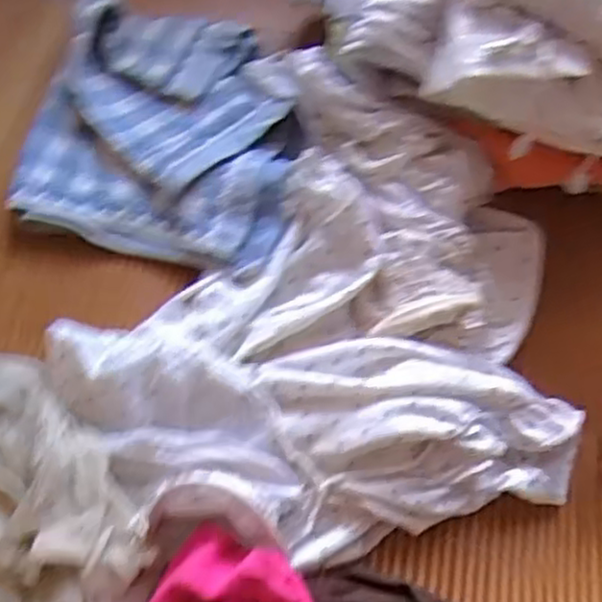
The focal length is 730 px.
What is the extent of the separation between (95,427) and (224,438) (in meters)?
0.096

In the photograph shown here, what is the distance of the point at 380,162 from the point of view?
63.2 cm

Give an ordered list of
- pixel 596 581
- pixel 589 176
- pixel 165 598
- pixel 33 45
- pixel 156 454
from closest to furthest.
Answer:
1. pixel 165 598
2. pixel 156 454
3. pixel 596 581
4. pixel 589 176
5. pixel 33 45

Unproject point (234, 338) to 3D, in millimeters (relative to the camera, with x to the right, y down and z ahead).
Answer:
(-52, 29, 555)

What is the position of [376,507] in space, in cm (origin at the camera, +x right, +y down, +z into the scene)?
(5.1, 14.4, 51.1)

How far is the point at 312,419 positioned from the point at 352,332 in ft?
0.291

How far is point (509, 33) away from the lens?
0.573 meters

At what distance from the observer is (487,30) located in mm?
578

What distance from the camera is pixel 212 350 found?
0.539 meters

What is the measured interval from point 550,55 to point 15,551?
51.3cm

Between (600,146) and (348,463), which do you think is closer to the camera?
(348,463)

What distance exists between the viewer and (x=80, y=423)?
50.9cm

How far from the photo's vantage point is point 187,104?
680 millimetres

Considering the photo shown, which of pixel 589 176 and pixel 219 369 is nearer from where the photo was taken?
pixel 219 369

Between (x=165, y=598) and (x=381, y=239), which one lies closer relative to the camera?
(x=165, y=598)

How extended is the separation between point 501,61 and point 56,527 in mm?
462

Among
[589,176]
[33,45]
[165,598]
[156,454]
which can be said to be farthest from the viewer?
[33,45]

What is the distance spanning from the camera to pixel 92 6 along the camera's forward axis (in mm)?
697

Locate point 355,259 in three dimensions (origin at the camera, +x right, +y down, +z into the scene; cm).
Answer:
(4.2, -3.3, 59.5)

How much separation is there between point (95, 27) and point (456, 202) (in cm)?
38.4

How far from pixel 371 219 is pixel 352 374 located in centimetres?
12.6

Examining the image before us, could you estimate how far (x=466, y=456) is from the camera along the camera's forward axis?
52.6cm

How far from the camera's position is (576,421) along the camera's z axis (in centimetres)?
56.6
